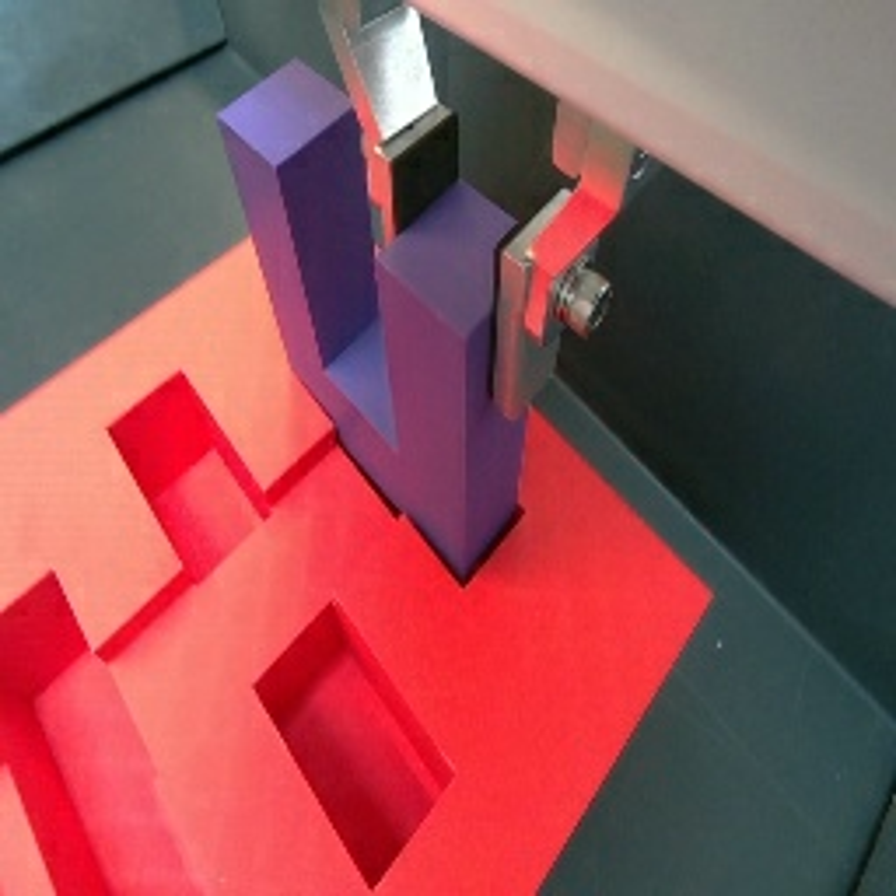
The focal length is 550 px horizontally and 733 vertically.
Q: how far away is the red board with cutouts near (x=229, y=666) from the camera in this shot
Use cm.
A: ~18.7 centimeters
